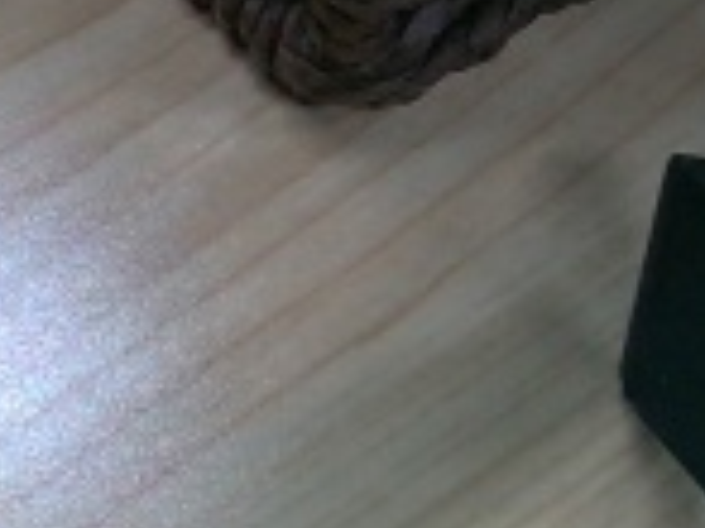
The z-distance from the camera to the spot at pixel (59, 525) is 10.0 cm.
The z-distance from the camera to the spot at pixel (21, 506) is 10.0 cm.
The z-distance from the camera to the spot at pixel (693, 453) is 9.7 cm.
